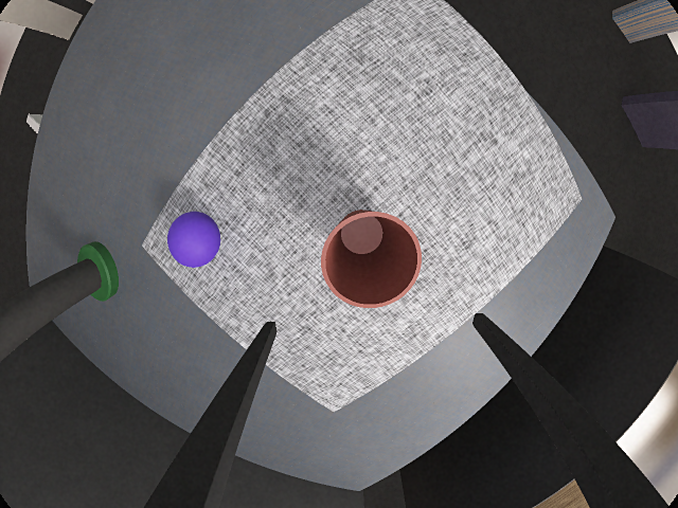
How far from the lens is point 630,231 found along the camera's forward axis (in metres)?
1.041

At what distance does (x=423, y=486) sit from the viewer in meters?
0.457

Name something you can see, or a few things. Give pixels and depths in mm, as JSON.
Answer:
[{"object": "cup", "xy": [371, 259], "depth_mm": 244}, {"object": "ball", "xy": [194, 239], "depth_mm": 209}]

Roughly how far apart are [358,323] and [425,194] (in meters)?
0.160

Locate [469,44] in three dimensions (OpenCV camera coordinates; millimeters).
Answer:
(145, -232, 194)

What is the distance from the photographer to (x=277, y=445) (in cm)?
37.2

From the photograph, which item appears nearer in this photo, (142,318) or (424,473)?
(142,318)

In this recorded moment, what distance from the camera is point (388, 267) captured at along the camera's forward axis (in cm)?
21.4

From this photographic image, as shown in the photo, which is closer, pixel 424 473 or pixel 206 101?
pixel 206 101

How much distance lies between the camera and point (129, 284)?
0.925 ft

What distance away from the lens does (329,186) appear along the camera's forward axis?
0.806 ft

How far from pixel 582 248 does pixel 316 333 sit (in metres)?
0.398

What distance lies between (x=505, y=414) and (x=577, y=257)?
1.261 feet

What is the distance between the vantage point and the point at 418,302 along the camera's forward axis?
0.921 feet

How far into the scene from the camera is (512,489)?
268mm

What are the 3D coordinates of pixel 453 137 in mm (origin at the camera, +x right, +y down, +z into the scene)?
(118, -120, 228)

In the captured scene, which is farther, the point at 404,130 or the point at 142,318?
the point at 142,318

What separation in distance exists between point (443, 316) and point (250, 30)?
398 mm
